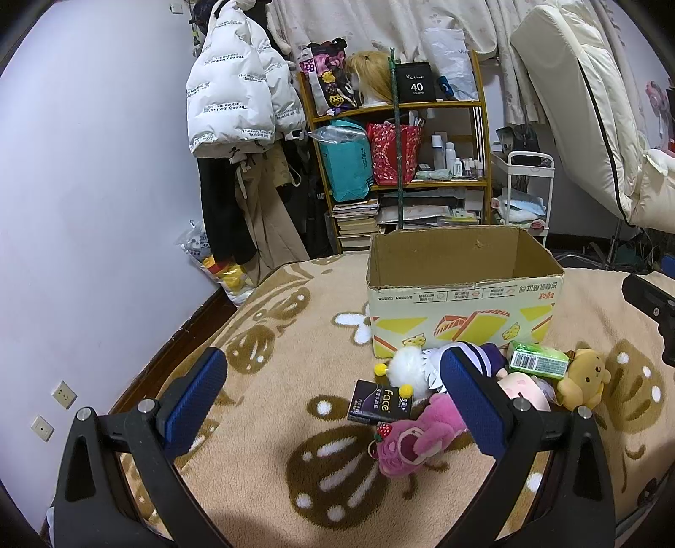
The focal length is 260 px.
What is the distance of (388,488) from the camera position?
0.18 metres

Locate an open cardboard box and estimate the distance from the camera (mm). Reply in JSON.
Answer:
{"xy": [459, 296], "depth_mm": 246}

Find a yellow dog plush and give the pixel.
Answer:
(584, 379)

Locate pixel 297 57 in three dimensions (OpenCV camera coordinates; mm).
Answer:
(-151, -906, 792)

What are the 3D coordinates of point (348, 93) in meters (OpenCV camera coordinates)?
(0.058, -0.723, 0.856)

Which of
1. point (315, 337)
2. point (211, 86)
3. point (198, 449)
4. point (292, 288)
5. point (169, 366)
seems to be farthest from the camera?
point (169, 366)

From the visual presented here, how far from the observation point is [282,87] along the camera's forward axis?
2.395 feet

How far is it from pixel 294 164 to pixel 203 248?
0.55m

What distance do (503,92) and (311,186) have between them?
1037 mm

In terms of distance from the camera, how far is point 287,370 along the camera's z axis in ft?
1.10

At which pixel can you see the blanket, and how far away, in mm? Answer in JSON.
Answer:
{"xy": [269, 337], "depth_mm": 403}

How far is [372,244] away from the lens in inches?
13.72

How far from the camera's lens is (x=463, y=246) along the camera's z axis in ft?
1.19

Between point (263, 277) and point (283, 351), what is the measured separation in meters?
0.84

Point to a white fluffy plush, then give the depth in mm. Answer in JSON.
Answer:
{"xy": [407, 368], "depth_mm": 260}

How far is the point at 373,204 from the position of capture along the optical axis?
102.6cm

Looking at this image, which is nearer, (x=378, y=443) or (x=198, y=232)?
(x=378, y=443)

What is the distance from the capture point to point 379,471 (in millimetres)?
202

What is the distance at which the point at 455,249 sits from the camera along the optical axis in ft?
1.20

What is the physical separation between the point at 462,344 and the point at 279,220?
958 millimetres

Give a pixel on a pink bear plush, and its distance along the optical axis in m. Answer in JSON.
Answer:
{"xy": [416, 439], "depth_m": 0.175}

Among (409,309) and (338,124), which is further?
(338,124)

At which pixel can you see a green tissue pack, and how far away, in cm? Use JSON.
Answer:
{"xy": [537, 363], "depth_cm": 20.7}
